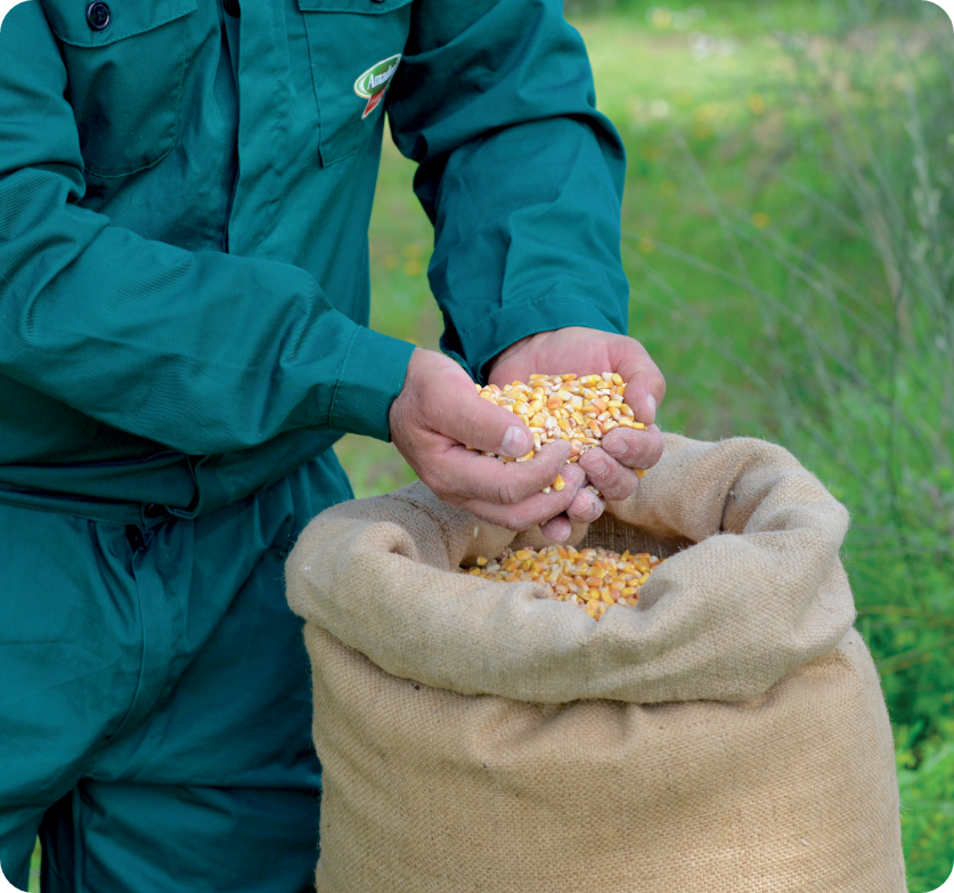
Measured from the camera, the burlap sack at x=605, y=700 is 1.16 metres away.
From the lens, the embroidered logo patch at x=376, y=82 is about 1.42 metres away.
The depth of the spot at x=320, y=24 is 1.34 metres.
